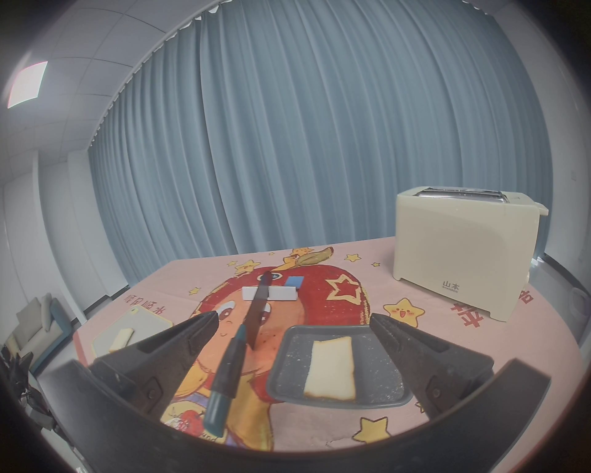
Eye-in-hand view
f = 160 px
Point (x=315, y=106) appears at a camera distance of 29 inches.
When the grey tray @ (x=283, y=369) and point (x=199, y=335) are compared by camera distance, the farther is the grey tray @ (x=283, y=369).
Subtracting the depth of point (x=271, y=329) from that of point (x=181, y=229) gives 41 inches.
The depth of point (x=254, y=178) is 38 inches.
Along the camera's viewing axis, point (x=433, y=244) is 7 inches out.
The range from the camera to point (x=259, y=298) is 10 inches.
